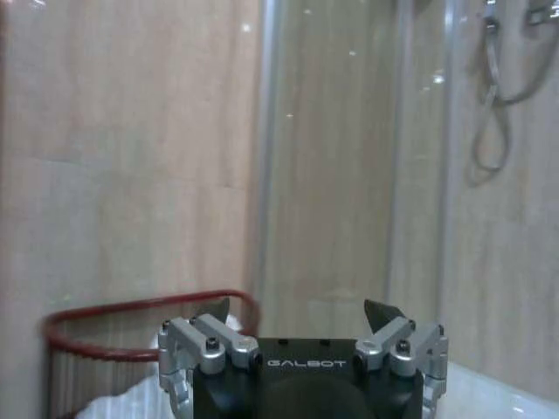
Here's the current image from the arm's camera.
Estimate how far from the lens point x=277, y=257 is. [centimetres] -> 75.9 centimetres.
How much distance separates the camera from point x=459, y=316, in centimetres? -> 115.5 centimetres.
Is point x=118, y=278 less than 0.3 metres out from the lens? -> Nope.
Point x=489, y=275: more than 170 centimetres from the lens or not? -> Nope.
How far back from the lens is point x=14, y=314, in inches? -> 18.3 inches.
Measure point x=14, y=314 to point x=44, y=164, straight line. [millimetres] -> 191 millimetres.
